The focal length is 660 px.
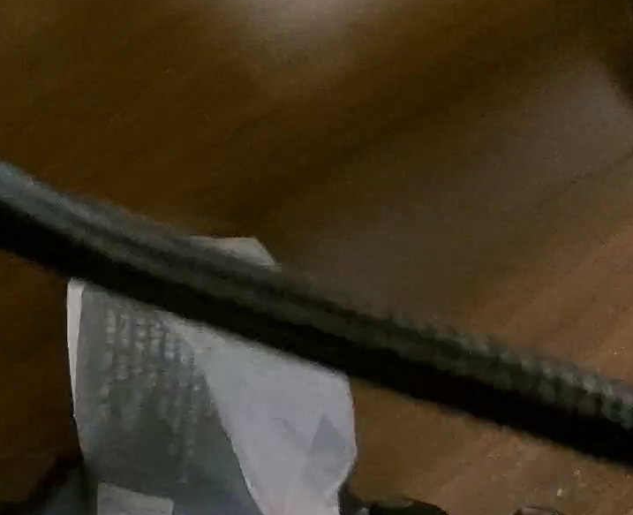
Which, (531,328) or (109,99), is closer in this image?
(109,99)

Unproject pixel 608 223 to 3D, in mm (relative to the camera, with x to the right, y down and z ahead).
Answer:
(89, -12, 186)

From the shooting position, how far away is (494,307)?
17.8cm

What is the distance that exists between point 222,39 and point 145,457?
0.298 feet

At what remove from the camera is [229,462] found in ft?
0.425

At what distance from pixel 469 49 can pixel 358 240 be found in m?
0.056

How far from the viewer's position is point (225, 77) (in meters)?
0.141

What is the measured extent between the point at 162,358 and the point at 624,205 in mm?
144

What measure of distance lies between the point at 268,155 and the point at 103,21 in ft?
0.154

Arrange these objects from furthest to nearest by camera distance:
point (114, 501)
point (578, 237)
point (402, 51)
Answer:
1. point (578, 237)
2. point (402, 51)
3. point (114, 501)

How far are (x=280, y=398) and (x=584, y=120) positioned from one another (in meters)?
0.117

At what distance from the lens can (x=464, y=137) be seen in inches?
6.42

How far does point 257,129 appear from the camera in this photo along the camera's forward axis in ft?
0.479

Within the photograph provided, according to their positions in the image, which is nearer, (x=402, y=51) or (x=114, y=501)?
(x=114, y=501)

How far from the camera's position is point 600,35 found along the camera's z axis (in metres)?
0.173

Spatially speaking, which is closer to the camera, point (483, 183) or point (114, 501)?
point (114, 501)

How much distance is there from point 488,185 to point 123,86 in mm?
94

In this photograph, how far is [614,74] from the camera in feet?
0.580

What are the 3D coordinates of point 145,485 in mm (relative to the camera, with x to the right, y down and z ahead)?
(-35, 48, 129)

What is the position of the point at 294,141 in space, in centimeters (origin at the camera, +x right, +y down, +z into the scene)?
(-0.5, -2.6, 14.9)

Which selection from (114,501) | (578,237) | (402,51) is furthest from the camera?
(578,237)

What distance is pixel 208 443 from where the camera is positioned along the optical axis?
129mm

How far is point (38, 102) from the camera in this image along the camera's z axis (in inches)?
5.07
